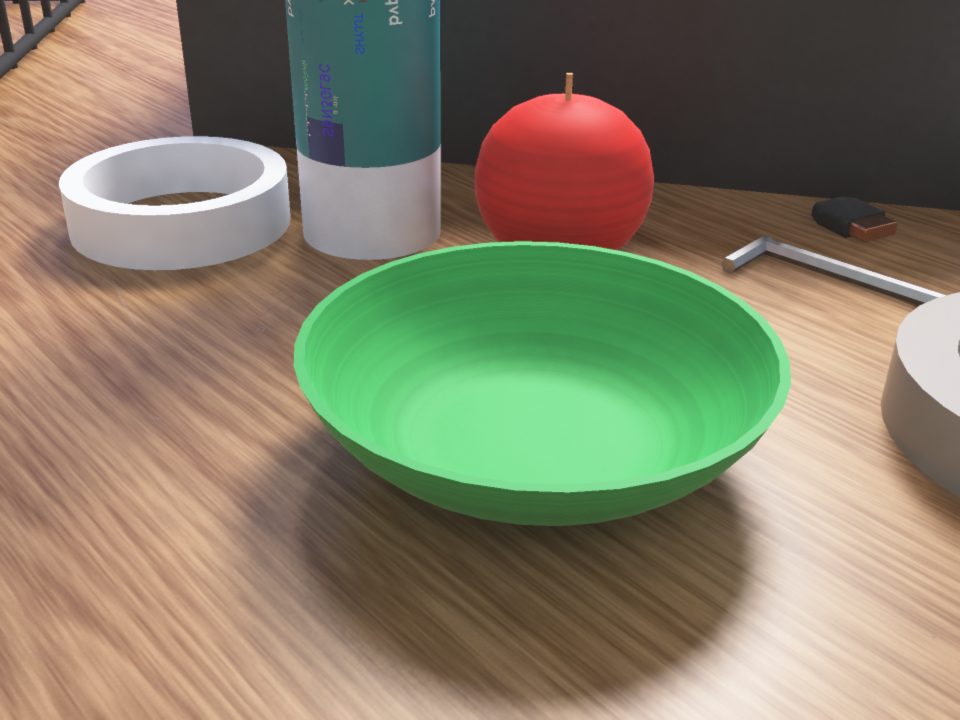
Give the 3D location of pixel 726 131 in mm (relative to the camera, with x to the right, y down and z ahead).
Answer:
(116, -108, 500)

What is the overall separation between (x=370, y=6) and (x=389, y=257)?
10.1 centimetres

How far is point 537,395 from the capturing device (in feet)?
1.124

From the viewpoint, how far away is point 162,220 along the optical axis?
417mm

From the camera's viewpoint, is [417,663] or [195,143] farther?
[195,143]

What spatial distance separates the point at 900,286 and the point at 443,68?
238 millimetres

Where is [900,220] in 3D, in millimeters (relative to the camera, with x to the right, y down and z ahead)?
(192, -64, 483)

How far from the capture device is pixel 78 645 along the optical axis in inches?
9.91

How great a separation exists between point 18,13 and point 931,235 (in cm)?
68.2

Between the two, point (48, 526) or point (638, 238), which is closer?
point (48, 526)

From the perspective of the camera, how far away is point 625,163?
39.9cm

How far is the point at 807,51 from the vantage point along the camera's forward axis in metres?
0.474

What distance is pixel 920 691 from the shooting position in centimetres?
24.3

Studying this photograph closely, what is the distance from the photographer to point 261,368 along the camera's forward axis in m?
0.362

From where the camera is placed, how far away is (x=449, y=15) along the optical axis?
50.2 cm

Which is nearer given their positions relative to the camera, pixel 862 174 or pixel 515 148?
pixel 515 148

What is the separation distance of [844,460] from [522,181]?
0.156 metres
